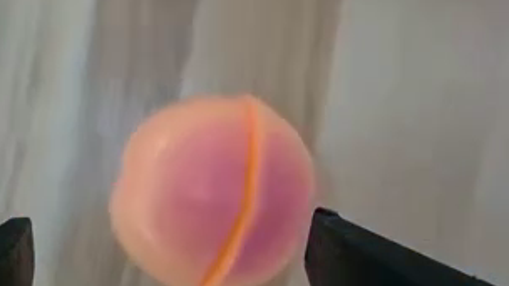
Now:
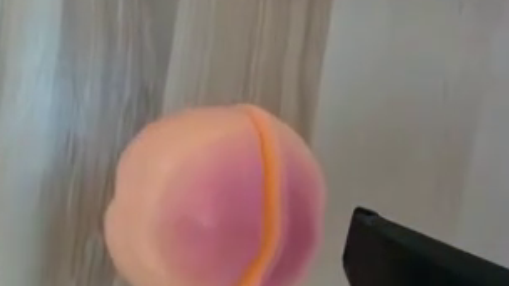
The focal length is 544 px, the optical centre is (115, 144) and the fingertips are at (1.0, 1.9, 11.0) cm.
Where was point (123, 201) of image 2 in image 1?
[126, 179]
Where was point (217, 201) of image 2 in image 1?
[205, 178]
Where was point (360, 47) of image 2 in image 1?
[368, 56]
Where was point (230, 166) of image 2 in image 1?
[217, 145]
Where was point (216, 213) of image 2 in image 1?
[204, 189]
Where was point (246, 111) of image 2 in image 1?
[244, 100]
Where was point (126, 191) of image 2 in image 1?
[129, 169]
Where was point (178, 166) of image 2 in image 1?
[174, 143]
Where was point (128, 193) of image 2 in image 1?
[130, 170]
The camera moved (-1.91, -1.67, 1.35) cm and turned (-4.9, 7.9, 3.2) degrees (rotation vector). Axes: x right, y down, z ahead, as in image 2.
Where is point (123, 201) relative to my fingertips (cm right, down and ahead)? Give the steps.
Match in image 1: (126, 179)
Lens distortion: small
Corrected for the turn = (126, 179) rotated by (4.9, -7.9, -3.2) degrees = (51, 134)
Parallax in x = 51 - 123 = -72 px
Pixels from centre = 51 - 115 = -64 px
Depth = (focal length * move right - pixels from centre * move ahead) / parallax = (544 * (-1.91) - (-64) * 1.35) / (-72) = (-1039.04 - (-86.4)) / (-72) = -952.64 / (-72) = 13.2 cm
Right of the camera = (x - centre x) * depth / focal length = (123 - 115) * 13.2 / 544 = 0.2 cm
Down from the camera = (y - centre y) * depth / focal length = (201 - 144) * 13.2 / 544 = 1.4 cm
Offset = (right, down, depth) - fingertips = (0.2, 1.4, 13.2) - (1.0, 1.9, 11.0) = (-0.8, -0.5, 2.2) cm
Between the fingers? no
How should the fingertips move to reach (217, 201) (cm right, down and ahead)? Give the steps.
Match in image 1: (205, 178)
Lens distortion: small
Corrected for the turn = (205, 178) rotated by (4.9, -7.9, -3.2) degrees = (130, 128)
Parallax in x = 130 - 217 = -87 px
Pixels from centre = 130 - 115 = 15 px
Depth = (focal length * move right - pixels from centre * move ahead) / parallax = (544 * (-1.91) - 15 * 1.35) / (-87) = (-1039.04 - 20.25) / (-87) = -1059.29 / (-87) = 12.2 cm
Right of the camera = (x - centre x) * depth / focal length = (217 - 115) * 12.2 / 544 = 2.3 cm
Down from the camera = (y - centre y) * depth / focal length = (201 - 144) * 12.2 / 544 = 1.3 cm
Offset = (right, down, depth) - fingertips = (2.3, 1.3, 12.2) - (1.0, 1.9, 11.0) = (1.3, -0.6, 1.2) cm
Between the fingers? maybe
